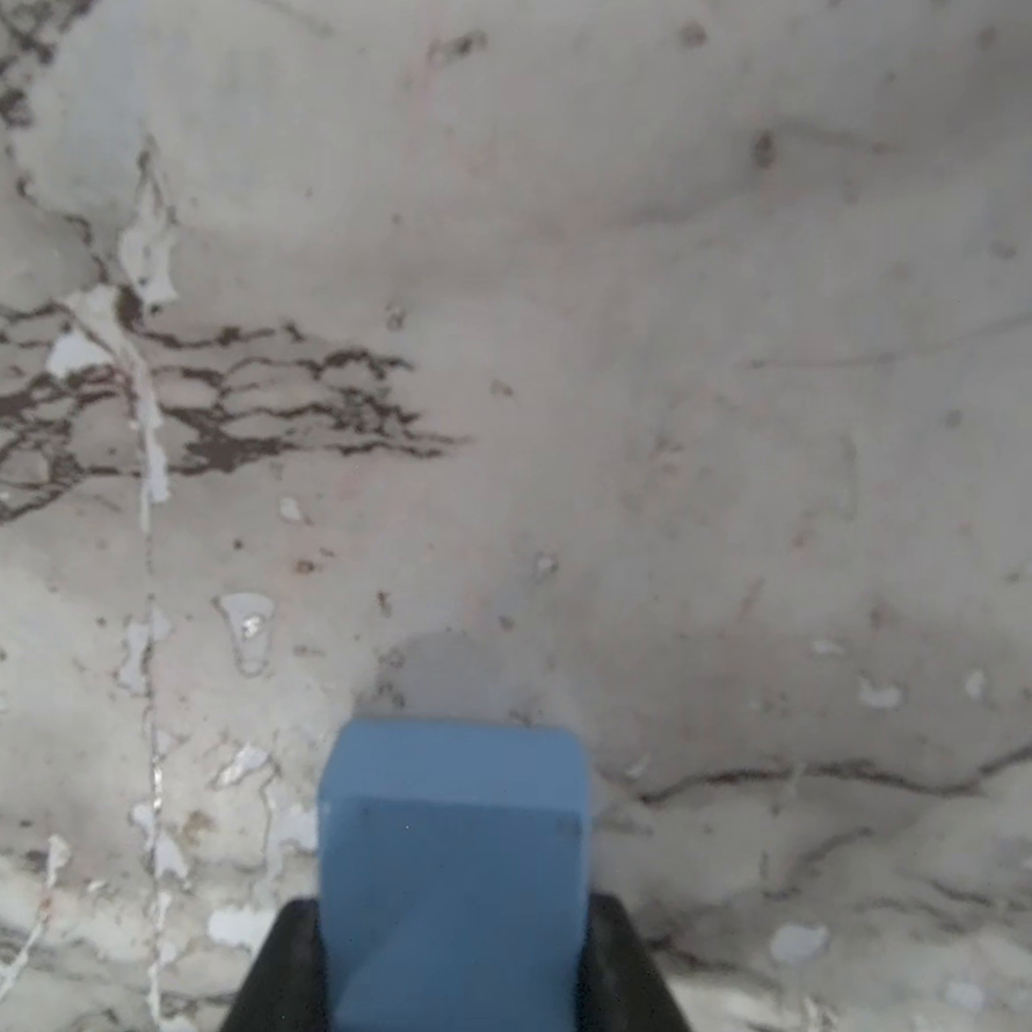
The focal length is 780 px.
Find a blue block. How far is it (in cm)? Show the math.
Location: (452, 807)
Edge pixels: (327, 963), (576, 963)
Apparent size = 576 − 327 = 249 px
Physical size ≈ 2.7 cm
Distance from the camera = focal length × physical size ÷ apparent size = 780 × 2.7 ÷ 249 = 8.5 cm
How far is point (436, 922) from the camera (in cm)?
8.4
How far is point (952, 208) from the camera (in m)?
0.08
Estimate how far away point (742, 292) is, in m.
0.08
